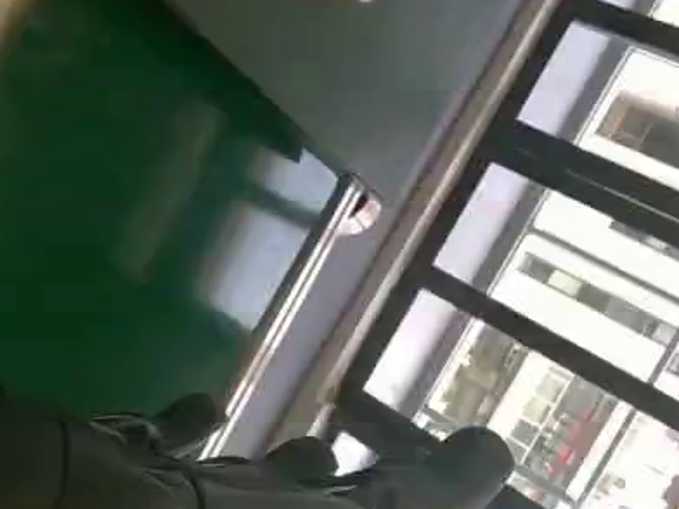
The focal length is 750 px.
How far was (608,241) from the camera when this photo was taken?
284.8cm

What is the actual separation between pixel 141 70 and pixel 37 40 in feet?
0.261

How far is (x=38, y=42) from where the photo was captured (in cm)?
35.7

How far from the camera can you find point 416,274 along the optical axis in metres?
2.748

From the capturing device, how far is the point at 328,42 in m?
0.514

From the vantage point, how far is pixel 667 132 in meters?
2.913

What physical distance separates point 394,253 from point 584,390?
34.56 inches

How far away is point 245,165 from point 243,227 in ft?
0.203

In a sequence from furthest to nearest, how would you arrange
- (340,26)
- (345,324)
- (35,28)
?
1. (345,324)
2. (340,26)
3. (35,28)

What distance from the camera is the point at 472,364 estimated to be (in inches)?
115.51

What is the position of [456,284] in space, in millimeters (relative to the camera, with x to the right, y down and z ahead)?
(434, 114, 2836)

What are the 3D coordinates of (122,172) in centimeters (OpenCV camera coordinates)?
(-13.4, -5.1, 45.6)

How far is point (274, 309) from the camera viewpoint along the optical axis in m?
0.740

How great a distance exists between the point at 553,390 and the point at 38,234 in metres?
2.627

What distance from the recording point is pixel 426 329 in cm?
291.1

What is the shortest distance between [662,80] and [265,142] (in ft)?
9.073

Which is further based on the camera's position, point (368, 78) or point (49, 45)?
point (368, 78)

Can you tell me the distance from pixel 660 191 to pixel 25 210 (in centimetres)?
270.2

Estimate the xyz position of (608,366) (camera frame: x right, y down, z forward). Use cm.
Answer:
(97.2, 40.6, 275.3)

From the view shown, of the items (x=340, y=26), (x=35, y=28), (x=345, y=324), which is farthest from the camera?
(x=345, y=324)

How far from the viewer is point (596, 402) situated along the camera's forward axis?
2.747 m

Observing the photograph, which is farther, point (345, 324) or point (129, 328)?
point (345, 324)

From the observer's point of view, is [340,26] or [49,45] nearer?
[49,45]
